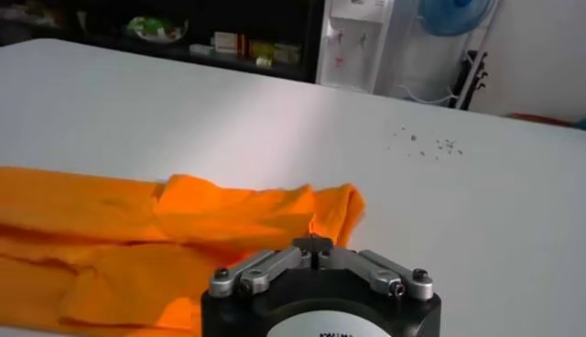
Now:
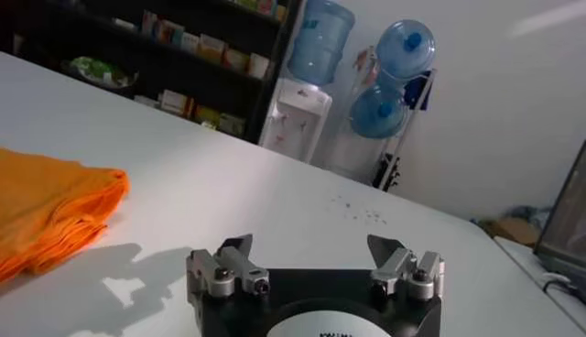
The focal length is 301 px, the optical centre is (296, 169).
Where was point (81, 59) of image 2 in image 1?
[135, 21]
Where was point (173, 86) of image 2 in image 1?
[224, 25]
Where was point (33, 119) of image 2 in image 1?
[90, 105]
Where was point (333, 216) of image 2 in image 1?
[394, 154]
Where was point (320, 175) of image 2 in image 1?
[379, 104]
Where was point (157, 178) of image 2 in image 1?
[203, 145]
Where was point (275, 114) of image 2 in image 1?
[329, 33]
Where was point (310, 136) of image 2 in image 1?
[373, 50]
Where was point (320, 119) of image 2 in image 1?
[381, 27]
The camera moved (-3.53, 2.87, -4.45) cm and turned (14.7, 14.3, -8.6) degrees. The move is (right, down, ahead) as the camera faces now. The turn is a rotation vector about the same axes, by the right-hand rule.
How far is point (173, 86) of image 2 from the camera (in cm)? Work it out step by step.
Same point in image 1: (224, 25)
Lens distortion: small
Without the rotation = (224, 25) rotated by (-14.7, -14.3, 8.6) degrees = (166, 89)
Disparity in x = 166 - 173 = -7 px, too small to triangulate
Depth by eye ≈ 191.3 cm
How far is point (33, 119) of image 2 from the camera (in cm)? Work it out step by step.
Same point in image 1: (90, 105)
Lens distortion: small
Without the rotation = (90, 105) rotated by (-14.7, -14.3, 8.6) degrees = (-24, 136)
Disparity in x = -24 - 33 = -57 px
Pixels from centre = -24 - 296 = -320 px
Depth = (focal length × move right - pixels from centre × move ahead) / disparity = (301 × (-3.53) - (-320) × (-4.45)) / (-57) = (-1062.53 - 1424) / (-57) = -2486.53 / (-57) = 43.6 cm
